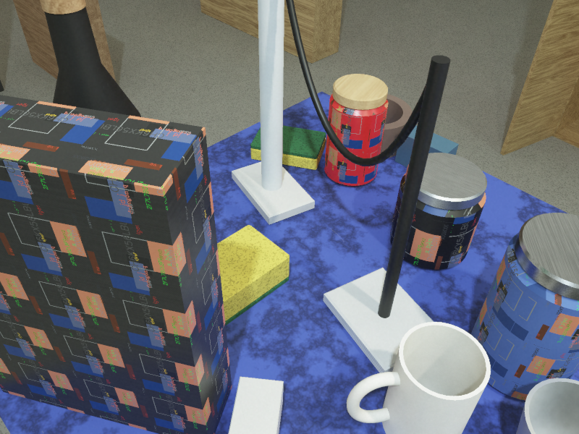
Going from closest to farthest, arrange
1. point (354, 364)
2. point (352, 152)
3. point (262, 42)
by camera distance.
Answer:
point (354, 364) < point (262, 42) < point (352, 152)

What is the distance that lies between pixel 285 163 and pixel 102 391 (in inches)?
15.53

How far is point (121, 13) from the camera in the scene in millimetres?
2729

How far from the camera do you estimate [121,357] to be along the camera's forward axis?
0.366 metres

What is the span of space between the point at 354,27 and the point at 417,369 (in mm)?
2458

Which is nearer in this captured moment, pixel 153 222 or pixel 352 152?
pixel 153 222

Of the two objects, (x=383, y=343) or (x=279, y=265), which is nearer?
(x=383, y=343)

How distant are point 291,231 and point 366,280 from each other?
118 millimetres

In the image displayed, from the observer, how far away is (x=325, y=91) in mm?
2157

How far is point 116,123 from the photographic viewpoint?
288 millimetres

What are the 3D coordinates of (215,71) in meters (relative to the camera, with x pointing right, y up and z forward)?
(-0.319, 0.625, 2.266)

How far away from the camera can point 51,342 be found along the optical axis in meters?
0.377

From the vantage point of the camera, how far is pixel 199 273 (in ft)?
1.059

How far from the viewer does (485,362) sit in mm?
384

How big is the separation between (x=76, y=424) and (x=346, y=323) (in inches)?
9.99

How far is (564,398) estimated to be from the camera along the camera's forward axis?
40.4 centimetres

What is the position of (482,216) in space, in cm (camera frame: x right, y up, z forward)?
(23.7, 0.0, 64.7)

